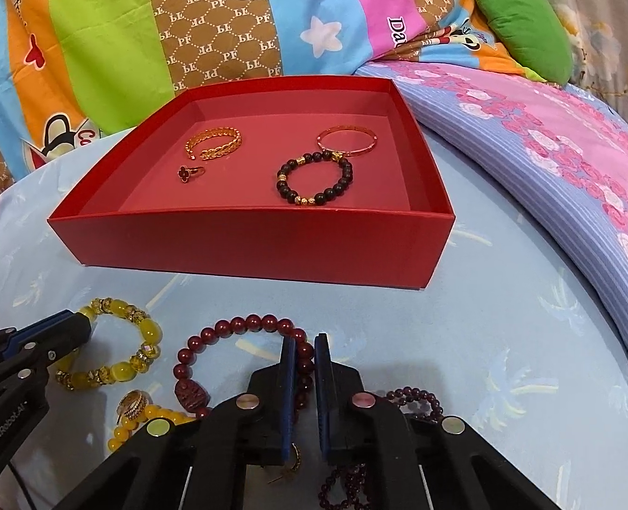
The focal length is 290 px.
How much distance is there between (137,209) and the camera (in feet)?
0.678

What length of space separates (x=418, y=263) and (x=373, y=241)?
0.026 meters

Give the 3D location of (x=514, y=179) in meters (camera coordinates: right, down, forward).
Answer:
(0.153, -0.061, 0.177)

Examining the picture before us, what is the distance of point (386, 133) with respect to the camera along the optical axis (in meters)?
0.265

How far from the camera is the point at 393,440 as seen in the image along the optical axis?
58mm

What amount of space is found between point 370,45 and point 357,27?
3.3 cm

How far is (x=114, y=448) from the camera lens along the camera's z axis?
0.286 feet

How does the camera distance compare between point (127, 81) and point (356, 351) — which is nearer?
point (356, 351)

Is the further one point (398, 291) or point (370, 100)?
point (370, 100)

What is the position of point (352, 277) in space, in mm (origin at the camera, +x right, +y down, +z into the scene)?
(19, 11, 143)

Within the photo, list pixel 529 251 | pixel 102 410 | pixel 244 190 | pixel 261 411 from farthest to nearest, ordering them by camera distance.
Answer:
pixel 244 190 → pixel 529 251 → pixel 102 410 → pixel 261 411

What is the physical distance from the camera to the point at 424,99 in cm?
25.2

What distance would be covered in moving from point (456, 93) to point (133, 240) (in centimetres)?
34.4

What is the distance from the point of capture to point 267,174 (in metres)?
0.223

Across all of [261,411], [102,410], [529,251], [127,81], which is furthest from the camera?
[127,81]

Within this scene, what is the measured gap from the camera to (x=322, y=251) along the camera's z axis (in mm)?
130

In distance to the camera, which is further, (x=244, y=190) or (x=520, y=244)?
(x=244, y=190)

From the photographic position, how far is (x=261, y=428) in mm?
67

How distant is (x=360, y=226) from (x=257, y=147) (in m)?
0.181

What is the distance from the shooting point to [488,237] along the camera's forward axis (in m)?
0.167

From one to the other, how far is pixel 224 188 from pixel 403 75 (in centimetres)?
27.8

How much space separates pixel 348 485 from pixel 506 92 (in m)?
0.467

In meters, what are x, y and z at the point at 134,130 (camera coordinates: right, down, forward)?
(-0.165, -0.119, 0.214)
